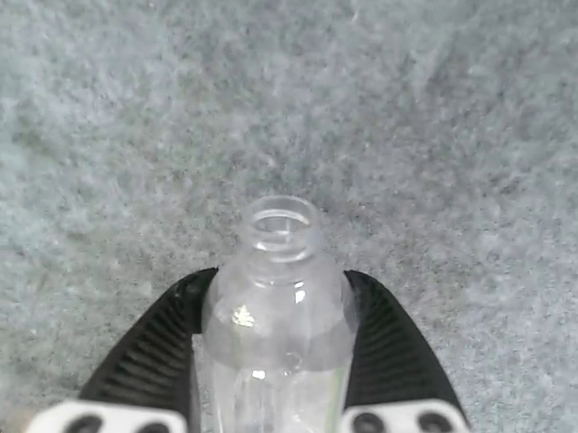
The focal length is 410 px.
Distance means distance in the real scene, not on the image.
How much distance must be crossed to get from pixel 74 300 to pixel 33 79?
0.082m

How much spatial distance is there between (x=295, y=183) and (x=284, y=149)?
0.043 feet

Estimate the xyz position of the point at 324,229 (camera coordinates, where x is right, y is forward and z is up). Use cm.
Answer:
(1.3, 15.4, -0.5)

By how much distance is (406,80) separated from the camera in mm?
138

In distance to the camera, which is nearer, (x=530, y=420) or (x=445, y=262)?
(x=445, y=262)

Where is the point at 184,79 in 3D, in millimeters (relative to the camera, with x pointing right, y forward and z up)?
(-35, 138, 46)

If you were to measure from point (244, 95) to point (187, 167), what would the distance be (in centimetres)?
3.2

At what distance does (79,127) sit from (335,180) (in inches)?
3.54

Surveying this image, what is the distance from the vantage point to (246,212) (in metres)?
0.150

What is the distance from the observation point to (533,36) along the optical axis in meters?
0.136

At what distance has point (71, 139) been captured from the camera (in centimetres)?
14.4

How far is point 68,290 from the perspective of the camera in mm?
162

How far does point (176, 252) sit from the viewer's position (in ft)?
0.512

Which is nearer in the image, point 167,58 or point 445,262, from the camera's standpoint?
point 167,58

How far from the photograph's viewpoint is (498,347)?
6.87 inches

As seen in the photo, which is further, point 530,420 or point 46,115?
point 530,420

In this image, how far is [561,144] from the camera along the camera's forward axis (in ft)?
0.479
